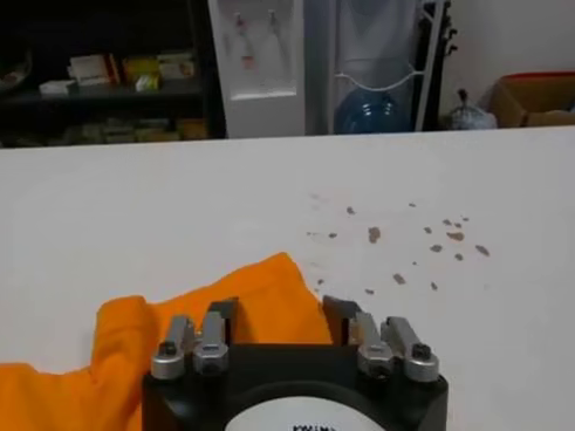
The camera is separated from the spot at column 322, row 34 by 156.5 cm.
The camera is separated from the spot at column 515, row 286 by 22.6 cm.
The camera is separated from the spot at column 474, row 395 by 18.0 cm.
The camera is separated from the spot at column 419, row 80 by 147.1 cm.
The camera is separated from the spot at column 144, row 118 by 173.9 cm.
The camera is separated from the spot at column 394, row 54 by 161.7 cm.
